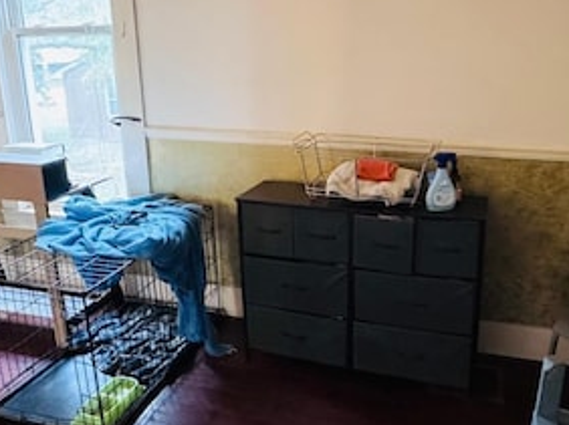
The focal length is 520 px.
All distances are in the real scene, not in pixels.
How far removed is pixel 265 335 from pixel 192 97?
1151mm

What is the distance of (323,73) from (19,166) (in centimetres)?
138

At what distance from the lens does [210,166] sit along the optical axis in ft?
8.51

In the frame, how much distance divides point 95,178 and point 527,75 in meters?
2.23

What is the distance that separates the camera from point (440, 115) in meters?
2.13

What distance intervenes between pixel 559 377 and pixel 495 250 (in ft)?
4.45

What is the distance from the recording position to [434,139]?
7.14 feet

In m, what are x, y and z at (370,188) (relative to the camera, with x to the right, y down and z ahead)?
(0.35, -0.10, 2.05)

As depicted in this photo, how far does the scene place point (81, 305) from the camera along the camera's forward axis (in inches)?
114

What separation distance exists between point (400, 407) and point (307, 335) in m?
0.47

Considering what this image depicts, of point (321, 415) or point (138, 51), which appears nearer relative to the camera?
point (321, 415)

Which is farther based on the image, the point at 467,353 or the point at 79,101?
the point at 79,101

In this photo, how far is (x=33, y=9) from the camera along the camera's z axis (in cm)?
275

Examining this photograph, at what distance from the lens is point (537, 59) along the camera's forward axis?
1931 mm

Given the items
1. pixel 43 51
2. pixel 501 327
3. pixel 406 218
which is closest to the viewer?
pixel 406 218

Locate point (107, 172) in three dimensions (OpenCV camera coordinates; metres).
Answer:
(-0.94, -0.23, 2.90)

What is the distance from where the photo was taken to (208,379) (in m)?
2.31

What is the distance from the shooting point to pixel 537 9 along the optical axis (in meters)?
1.88

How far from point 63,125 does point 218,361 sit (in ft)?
5.04

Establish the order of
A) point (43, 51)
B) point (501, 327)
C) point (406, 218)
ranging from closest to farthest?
point (406, 218) < point (501, 327) < point (43, 51)

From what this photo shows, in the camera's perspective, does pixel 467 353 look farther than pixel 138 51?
No

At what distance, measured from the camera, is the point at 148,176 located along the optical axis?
107 inches

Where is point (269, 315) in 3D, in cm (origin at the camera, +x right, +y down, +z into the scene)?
(-5, 43, 230)
